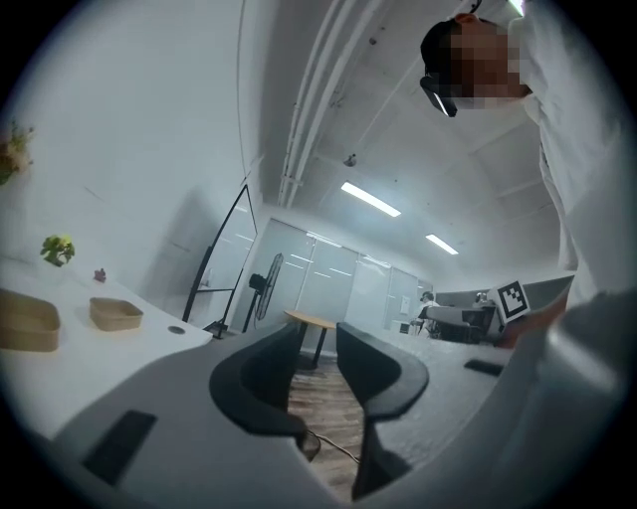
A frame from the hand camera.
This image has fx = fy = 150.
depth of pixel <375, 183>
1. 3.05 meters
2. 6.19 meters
1
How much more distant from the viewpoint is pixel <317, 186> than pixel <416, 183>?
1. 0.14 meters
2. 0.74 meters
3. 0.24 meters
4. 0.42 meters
2
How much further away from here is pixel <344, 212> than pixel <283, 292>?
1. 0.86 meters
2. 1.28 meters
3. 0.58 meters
1
